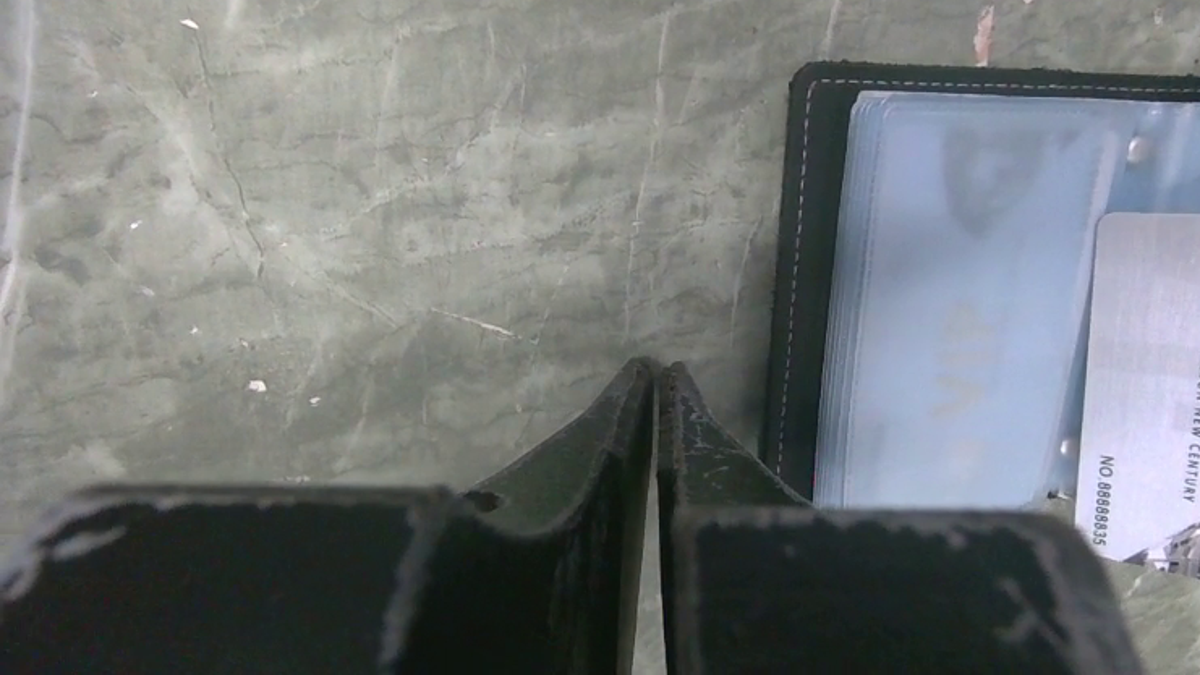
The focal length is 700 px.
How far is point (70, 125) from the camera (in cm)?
12.0
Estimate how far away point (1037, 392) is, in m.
0.158
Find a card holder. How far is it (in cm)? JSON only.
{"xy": [1142, 149], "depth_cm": 14.4}
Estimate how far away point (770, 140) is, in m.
0.141
